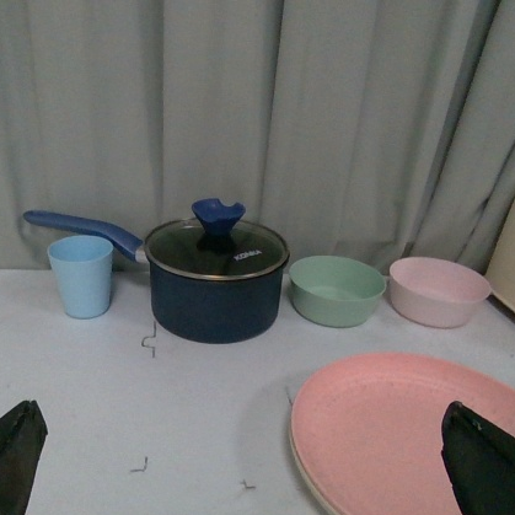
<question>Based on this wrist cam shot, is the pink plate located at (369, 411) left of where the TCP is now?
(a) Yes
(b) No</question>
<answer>b</answer>
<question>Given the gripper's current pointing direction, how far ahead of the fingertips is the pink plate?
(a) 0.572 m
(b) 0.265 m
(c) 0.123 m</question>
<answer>b</answer>
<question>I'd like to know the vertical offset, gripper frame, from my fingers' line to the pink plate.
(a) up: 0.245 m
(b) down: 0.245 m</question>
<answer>b</answer>
